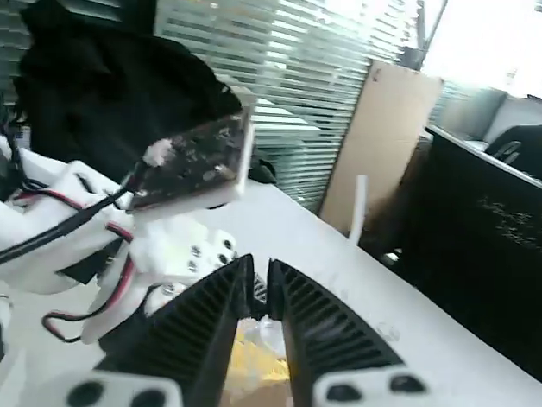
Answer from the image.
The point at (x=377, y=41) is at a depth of 119.3 centimeters.
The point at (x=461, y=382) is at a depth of 43.1 centimeters.
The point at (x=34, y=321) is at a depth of 35.3 centimeters.
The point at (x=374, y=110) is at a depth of 121.1 centimeters.
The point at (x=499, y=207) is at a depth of 62.1 centimeters.
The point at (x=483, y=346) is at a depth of 49.5 centimeters.
